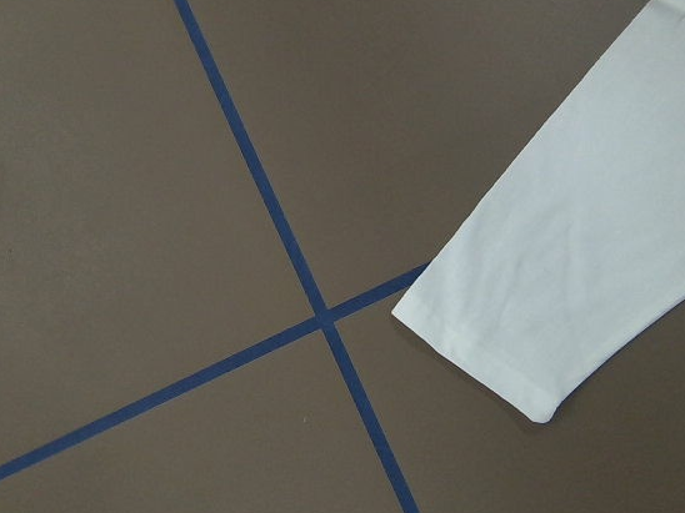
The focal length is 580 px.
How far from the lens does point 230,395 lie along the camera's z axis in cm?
42.5

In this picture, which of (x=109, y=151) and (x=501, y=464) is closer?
(x=501, y=464)

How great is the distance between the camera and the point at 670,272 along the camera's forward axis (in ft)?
1.279

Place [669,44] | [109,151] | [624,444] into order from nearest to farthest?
1. [624,444]
2. [669,44]
3. [109,151]

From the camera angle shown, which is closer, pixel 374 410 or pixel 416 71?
pixel 374 410

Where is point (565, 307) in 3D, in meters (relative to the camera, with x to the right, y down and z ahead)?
(0.154, 0.035, 0.397)

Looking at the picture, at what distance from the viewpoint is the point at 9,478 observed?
0.441 m

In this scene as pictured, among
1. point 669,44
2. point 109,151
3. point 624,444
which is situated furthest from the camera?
point 109,151

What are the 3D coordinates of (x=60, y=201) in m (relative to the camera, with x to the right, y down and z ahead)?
(-0.224, -0.044, 0.468)

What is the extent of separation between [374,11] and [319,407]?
0.302m

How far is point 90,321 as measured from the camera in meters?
0.449

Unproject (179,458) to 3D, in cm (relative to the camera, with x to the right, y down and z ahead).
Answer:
(-11.9, 14.7, 42.4)

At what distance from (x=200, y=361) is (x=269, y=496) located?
10.8 cm

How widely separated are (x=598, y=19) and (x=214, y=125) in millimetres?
297

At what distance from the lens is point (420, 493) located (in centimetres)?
39.5

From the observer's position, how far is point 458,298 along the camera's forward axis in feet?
1.340

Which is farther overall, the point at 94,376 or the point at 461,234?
the point at 94,376

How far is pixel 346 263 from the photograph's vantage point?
1.397 ft

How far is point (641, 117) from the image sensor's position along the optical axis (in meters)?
0.408

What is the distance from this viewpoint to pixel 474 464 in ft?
1.287

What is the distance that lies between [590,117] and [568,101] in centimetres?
2.0

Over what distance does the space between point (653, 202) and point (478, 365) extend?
0.165 meters

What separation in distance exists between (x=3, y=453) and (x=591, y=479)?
1.407 feet
